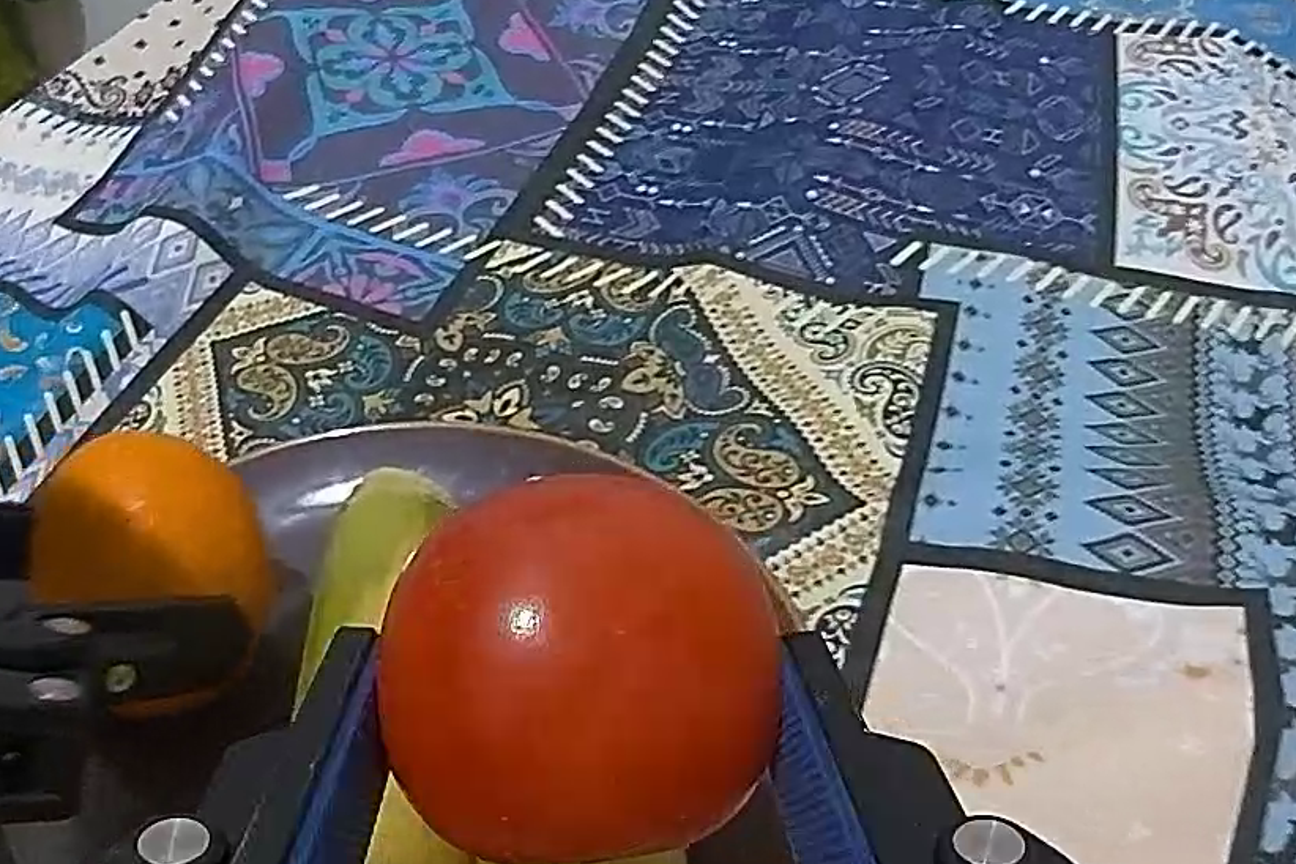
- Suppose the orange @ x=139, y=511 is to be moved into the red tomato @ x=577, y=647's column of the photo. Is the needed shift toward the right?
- yes
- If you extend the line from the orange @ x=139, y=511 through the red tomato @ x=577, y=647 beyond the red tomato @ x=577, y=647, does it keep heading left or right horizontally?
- right
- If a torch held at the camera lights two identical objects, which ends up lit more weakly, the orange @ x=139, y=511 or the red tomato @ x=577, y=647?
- the orange
